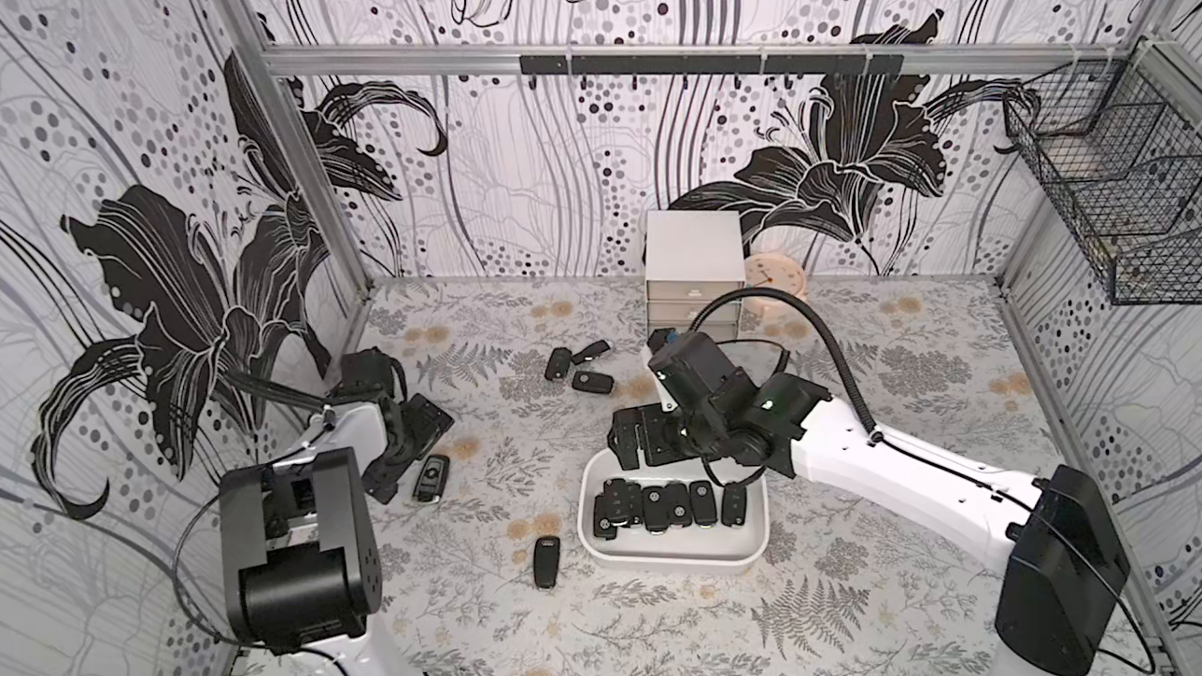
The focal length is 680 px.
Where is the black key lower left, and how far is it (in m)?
(633, 490), 0.955 m
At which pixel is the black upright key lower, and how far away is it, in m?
(547, 550), 0.904 m
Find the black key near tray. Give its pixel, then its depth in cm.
(610, 504), 93.2 cm
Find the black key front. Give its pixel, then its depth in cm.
(656, 501), 94.2 cm
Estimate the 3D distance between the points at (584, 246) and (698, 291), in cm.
27.4
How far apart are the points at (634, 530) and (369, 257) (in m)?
0.699
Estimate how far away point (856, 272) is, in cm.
126.6
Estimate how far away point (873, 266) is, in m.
1.255
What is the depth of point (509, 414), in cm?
105.6
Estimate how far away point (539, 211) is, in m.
1.165
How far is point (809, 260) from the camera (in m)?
1.247
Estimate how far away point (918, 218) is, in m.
1.182
